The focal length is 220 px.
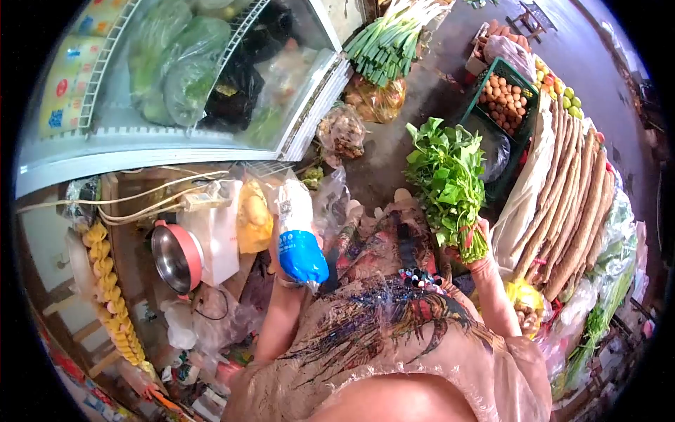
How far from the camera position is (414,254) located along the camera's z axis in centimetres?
44.4

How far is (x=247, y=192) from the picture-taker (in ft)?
2.34

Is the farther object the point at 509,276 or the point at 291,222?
the point at 509,276

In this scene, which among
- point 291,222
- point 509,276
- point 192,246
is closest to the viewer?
point 291,222

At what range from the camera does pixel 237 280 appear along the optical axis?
86.0cm

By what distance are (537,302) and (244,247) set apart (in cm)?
103.6

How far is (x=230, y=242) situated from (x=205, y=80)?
0.57 m

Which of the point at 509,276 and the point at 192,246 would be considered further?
the point at 192,246

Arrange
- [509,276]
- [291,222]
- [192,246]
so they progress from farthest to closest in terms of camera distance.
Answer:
[192,246] → [509,276] → [291,222]

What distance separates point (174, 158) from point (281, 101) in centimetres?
45.6

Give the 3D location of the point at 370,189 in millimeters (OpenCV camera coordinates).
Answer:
(135, -123, 1176)

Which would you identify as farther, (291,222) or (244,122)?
(244,122)

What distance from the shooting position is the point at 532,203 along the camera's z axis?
16.06 inches

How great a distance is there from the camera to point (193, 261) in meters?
0.55

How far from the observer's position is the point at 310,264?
291mm

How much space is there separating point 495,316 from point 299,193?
0.44 m

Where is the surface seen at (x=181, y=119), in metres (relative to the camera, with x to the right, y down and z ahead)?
(-0.410, -0.228, 0.385)

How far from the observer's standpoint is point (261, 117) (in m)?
0.65

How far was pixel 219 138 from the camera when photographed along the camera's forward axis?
1.979 ft

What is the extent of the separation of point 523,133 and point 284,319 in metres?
1.25

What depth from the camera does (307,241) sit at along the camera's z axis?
30.8cm

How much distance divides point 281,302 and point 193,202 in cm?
34.7

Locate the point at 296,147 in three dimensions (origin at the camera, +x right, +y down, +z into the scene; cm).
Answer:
(-22.9, -29.5, 95.4)
